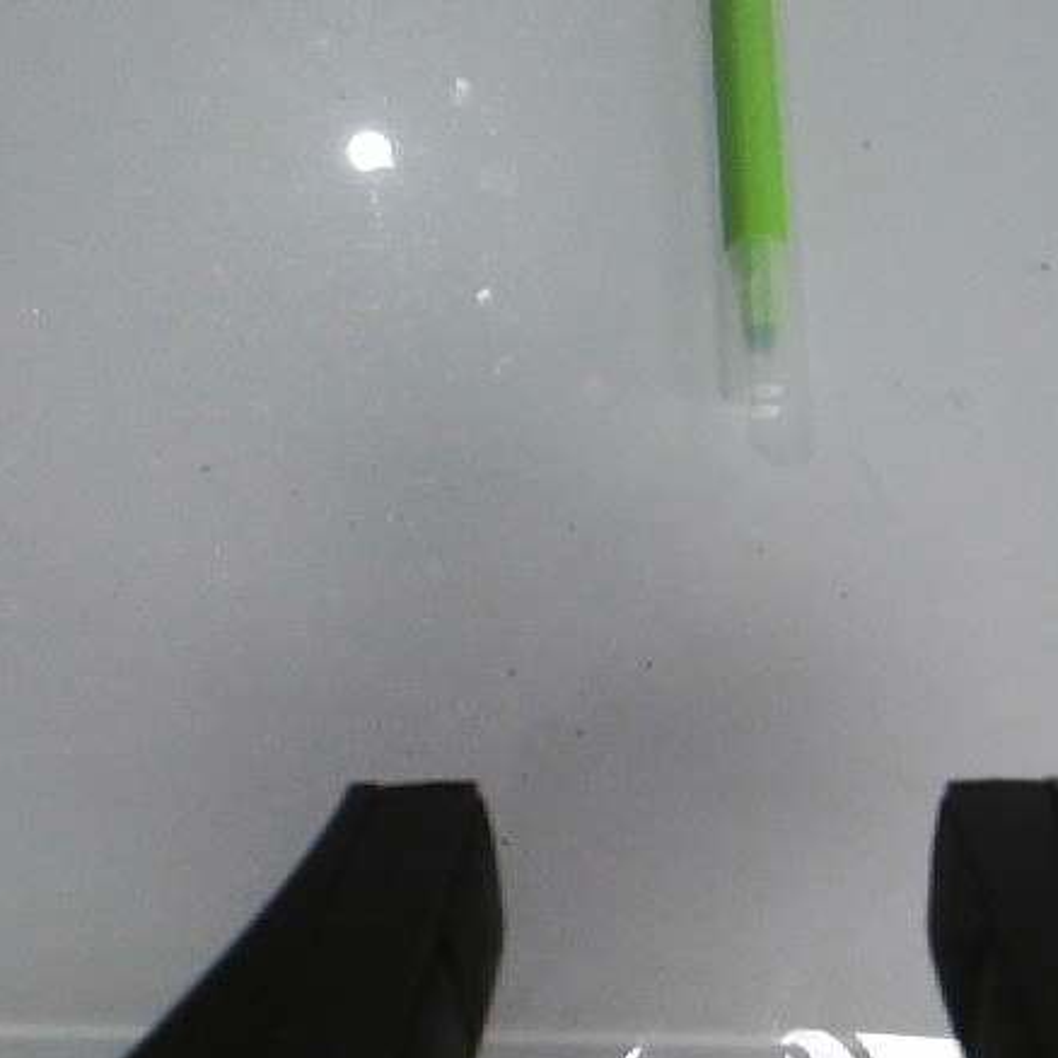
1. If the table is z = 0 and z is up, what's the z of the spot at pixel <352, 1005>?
0.184 meters
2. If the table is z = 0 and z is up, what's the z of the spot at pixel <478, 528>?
0.000 meters
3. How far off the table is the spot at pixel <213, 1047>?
0.188 meters
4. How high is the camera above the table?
0.270 meters
